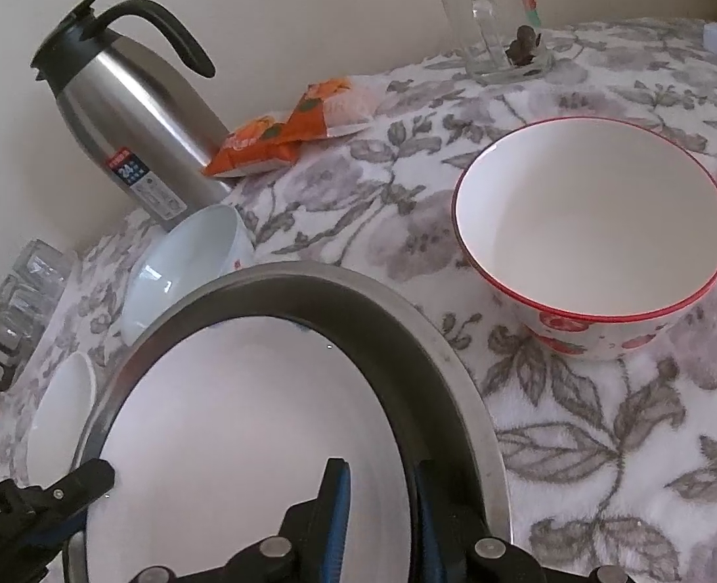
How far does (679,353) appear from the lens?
0.135 m

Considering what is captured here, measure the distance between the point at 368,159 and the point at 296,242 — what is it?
0.092 metres

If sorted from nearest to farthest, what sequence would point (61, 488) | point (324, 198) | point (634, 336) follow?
point (634, 336), point (61, 488), point (324, 198)

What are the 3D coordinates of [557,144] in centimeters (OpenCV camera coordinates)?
(9.4, -7.5, 17.0)

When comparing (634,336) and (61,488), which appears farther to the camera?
(61,488)

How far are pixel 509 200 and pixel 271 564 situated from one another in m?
0.180

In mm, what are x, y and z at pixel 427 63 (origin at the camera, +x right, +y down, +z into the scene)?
(71, -259, 396)

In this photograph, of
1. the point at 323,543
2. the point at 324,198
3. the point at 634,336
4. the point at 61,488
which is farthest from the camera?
the point at 324,198

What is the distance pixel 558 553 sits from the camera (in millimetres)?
115

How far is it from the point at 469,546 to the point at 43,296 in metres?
0.658

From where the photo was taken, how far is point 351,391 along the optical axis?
0.138 m

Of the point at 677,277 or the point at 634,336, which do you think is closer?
the point at 634,336

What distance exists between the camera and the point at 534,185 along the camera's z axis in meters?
0.185

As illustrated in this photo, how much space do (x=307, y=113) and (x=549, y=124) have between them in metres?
0.230

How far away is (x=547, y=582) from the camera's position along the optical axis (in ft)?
0.201

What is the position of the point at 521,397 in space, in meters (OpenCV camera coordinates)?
(0.070, 0.044, 0.160)

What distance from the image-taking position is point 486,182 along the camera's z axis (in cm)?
17.2

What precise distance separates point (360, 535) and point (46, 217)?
0.736 meters

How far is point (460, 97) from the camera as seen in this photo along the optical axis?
0.322m

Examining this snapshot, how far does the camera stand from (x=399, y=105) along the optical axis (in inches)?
13.89

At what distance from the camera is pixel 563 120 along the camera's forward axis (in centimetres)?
16.4

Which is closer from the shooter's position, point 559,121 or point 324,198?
point 559,121

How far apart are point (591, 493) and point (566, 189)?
147 millimetres
